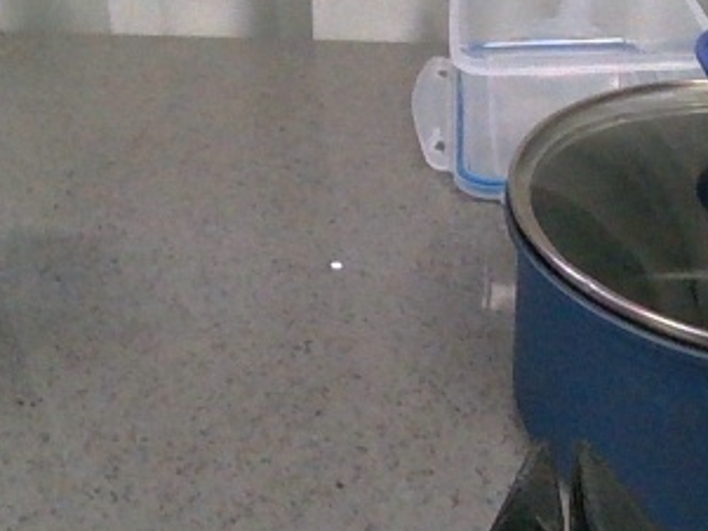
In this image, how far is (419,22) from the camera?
66.0cm

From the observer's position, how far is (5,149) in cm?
55.7

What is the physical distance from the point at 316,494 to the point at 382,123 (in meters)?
0.296

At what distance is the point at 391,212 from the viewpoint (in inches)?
18.46

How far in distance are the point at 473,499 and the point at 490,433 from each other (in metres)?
0.032

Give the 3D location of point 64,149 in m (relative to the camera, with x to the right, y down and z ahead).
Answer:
(-0.163, -0.066, 0.553)

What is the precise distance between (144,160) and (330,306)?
0.606ft

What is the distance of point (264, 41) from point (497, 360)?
1.315 ft

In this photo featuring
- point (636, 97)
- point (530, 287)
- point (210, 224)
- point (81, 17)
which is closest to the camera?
point (530, 287)

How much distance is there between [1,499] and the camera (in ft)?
1.063

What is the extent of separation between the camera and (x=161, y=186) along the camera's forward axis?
507 millimetres

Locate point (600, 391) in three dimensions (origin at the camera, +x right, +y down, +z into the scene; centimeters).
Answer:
(7.2, 3.7, 26.7)

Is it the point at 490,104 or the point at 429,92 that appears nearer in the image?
the point at 490,104

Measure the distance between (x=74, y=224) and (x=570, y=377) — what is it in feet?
0.948

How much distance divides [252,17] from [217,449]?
433 mm

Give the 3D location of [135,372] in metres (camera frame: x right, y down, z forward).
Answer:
(-0.084, 0.041, 0.375)

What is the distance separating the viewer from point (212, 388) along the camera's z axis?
1.192 ft

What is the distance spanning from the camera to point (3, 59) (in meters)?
0.683

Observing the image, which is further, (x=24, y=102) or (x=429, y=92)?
(x=24, y=102)

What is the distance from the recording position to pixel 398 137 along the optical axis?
0.545 meters

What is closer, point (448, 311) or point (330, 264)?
point (448, 311)

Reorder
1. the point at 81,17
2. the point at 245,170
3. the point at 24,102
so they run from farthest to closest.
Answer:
the point at 81,17 > the point at 24,102 > the point at 245,170

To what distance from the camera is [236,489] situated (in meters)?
0.319
